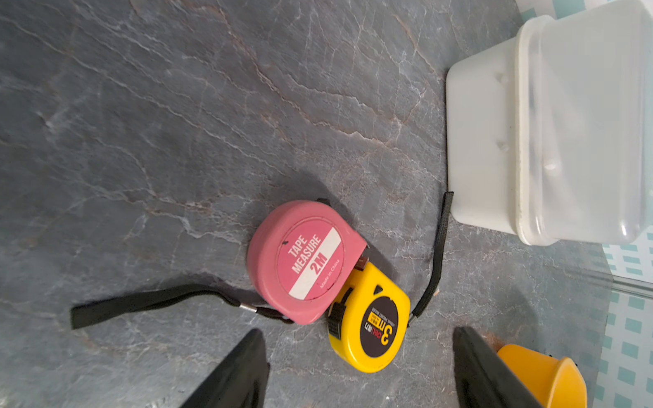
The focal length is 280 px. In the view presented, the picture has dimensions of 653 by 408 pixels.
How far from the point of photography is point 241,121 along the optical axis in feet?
0.497

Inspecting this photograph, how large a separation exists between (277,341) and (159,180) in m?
0.104

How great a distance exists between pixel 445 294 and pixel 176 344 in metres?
0.218

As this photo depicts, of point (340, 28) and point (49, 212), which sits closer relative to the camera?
point (49, 212)

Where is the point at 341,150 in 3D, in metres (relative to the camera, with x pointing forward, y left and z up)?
(0.186, -0.011, 0.034)

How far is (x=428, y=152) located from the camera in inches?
9.14

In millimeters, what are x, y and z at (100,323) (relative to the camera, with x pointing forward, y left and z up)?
(129, 93, -46)

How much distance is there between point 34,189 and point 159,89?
57mm

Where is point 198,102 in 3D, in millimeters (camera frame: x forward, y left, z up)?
(141, 61, 47)

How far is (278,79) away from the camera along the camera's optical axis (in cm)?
16.0

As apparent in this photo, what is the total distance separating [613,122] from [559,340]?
45.9 centimetres

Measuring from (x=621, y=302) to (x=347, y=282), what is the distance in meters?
0.970

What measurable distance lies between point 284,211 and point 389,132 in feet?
0.347

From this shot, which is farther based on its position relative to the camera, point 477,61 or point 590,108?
point 477,61

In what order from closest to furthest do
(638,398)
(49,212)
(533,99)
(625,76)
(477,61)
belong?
(49,212) → (625,76) → (533,99) → (477,61) → (638,398)

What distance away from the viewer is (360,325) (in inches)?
6.64

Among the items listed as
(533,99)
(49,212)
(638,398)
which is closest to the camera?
(49,212)

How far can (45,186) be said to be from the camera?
0.385ft

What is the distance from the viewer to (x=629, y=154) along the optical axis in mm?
143

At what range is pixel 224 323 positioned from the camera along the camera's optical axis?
0.508 feet

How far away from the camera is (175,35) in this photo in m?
0.134

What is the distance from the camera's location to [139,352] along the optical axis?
137mm

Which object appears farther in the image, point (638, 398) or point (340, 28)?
point (638, 398)
